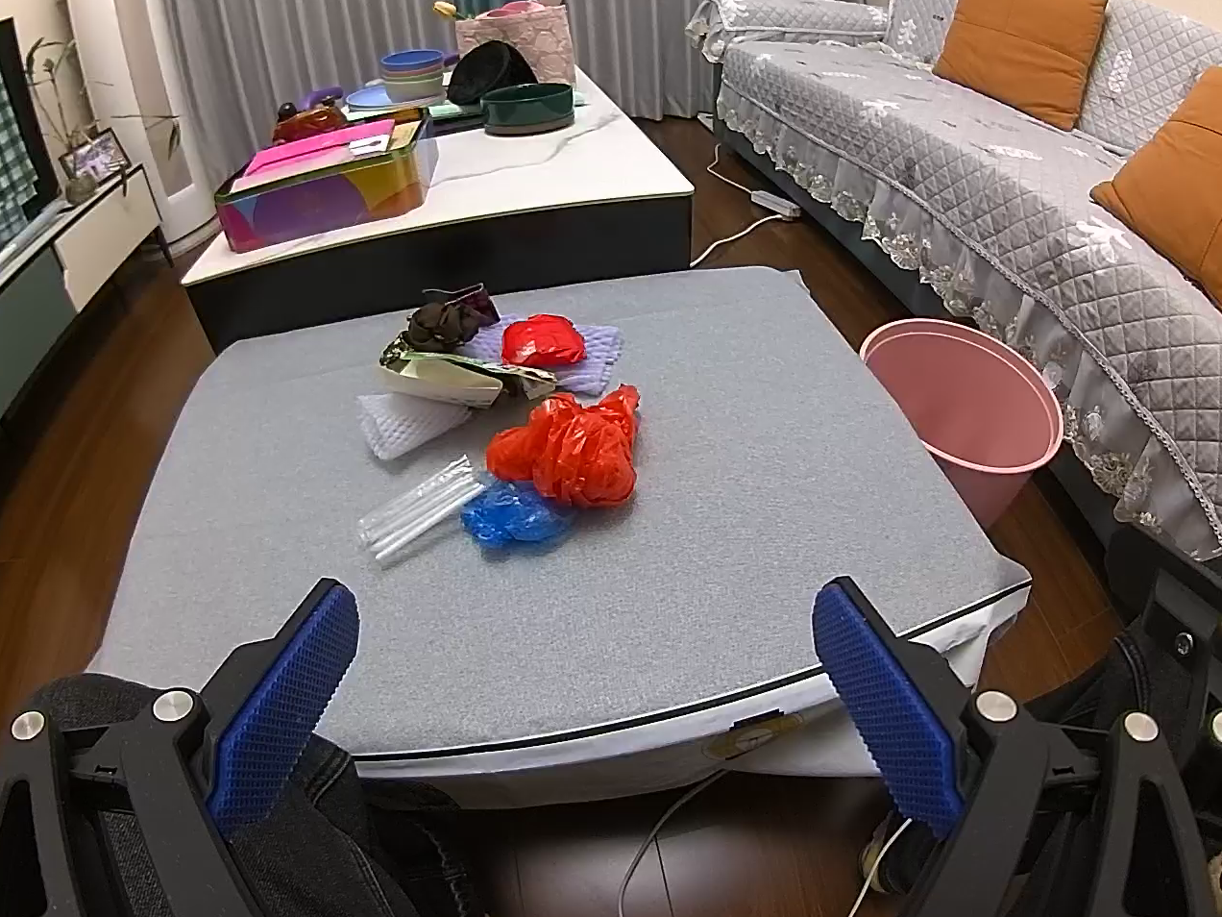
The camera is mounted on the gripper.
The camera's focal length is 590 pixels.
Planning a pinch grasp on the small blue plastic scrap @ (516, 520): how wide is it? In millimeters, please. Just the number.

41

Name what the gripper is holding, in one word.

Nothing

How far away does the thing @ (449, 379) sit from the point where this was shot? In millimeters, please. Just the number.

428

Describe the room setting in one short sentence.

It is a living room with a quilted sofa, curtains and a dark wooden floor.

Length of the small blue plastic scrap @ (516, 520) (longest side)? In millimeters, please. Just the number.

69

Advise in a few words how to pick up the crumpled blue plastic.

Pinch it gently from above.

